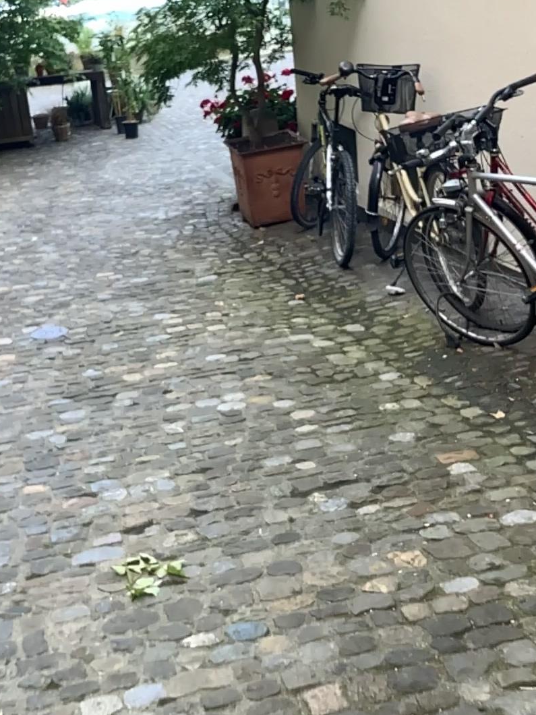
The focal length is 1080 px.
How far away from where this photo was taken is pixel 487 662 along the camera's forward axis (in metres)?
2.54

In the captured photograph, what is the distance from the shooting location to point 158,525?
3.35 m

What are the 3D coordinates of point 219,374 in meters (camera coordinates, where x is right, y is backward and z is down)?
(-0.21, -4.65, 0.07)

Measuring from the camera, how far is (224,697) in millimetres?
2484

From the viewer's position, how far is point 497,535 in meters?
3.10

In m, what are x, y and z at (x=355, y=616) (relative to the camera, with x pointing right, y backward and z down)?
(0.22, -2.76, 0.65)

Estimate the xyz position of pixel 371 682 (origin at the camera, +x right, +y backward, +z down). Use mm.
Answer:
(232, -2498, 732)

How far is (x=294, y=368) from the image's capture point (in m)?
4.62

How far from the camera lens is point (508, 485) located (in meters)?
3.41

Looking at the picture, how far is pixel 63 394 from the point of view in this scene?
15.0 feet

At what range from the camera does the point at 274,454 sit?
3.80m

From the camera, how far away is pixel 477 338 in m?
4.63
